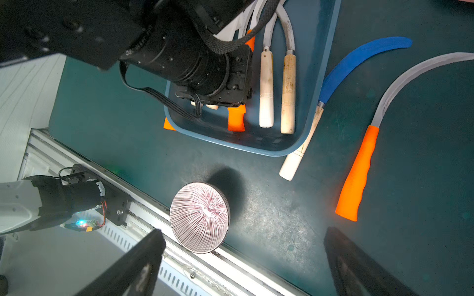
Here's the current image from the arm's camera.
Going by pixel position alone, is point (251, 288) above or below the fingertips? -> Below.
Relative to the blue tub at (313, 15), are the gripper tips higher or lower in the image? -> Lower.
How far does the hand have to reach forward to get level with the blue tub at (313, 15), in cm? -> ~30.7 cm.
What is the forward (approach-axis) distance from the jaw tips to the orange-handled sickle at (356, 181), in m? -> ~0.155 m.
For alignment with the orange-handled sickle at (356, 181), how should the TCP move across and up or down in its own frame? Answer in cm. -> 18.7 cm to the right and 8.0 cm down.
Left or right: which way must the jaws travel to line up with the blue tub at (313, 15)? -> Right.
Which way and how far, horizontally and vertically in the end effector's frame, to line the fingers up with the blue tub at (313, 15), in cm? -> 13.2 cm to the right and 15.0 cm up.
